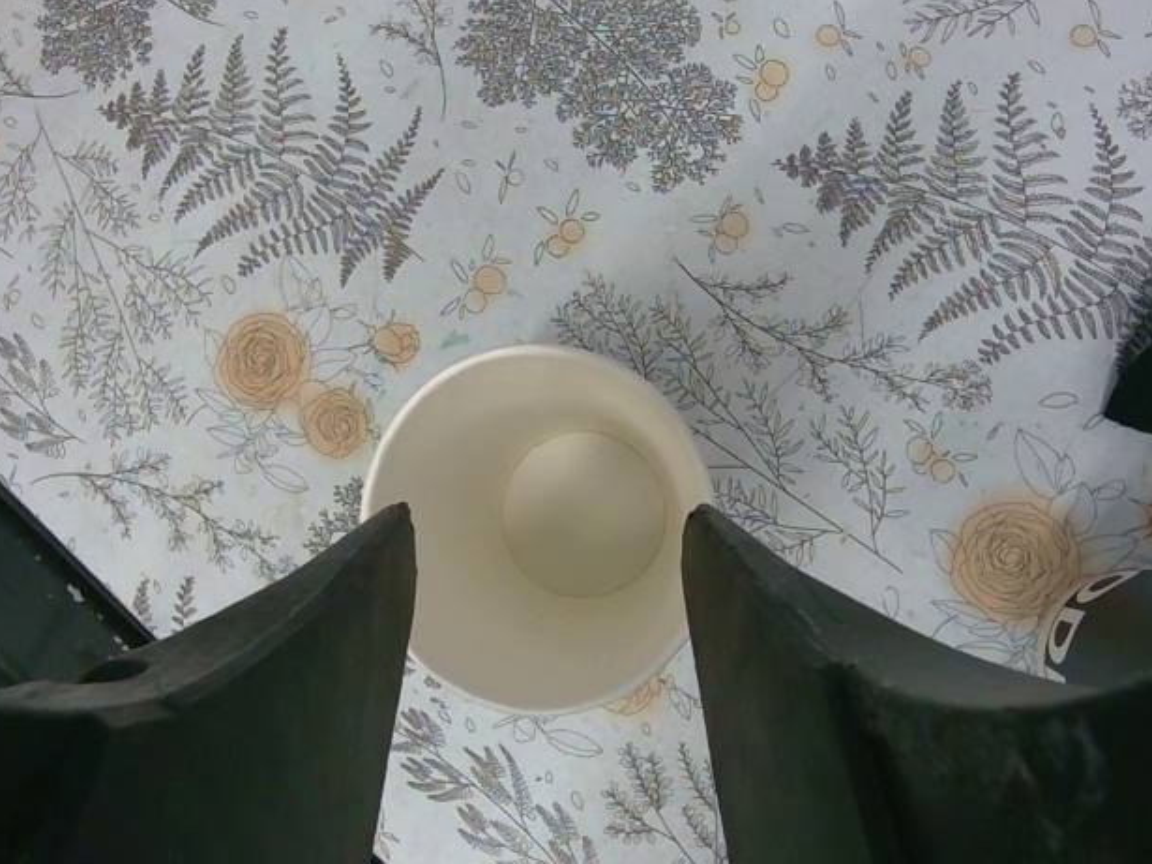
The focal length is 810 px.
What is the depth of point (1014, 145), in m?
0.29
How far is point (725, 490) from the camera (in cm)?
29.6
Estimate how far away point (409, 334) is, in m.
0.32
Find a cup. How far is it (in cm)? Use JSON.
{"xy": [540, 461], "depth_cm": 30.7}
